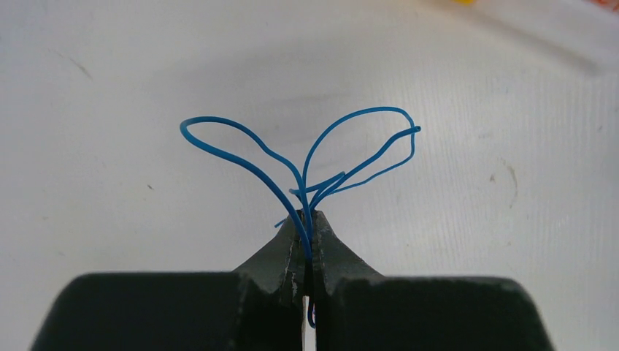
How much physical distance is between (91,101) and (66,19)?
2.67 inches

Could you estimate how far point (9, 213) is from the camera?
308mm

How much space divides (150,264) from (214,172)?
116mm

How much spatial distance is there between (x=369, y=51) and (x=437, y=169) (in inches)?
4.17

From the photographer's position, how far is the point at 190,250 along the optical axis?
29.4 cm

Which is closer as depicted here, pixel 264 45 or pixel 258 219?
pixel 264 45

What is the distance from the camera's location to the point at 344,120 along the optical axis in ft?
0.828

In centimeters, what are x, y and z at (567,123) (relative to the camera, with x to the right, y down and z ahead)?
(19.0, -4.1, 23.4)

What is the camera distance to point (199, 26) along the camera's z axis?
250mm

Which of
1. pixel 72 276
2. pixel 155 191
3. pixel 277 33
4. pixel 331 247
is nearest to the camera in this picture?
pixel 331 247

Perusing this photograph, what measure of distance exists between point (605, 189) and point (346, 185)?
19.9 centimetres

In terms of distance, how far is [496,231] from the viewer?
258 millimetres

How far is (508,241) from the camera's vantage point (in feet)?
0.849

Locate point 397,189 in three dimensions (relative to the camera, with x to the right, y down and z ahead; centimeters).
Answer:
(6.8, 0.9, 26.0)

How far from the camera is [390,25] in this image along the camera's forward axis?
9.22 inches

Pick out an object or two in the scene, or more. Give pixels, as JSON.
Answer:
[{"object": "thin blue cable", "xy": [308, 208]}]

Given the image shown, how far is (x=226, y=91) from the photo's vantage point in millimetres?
258

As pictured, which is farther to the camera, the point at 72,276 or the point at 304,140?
the point at 72,276
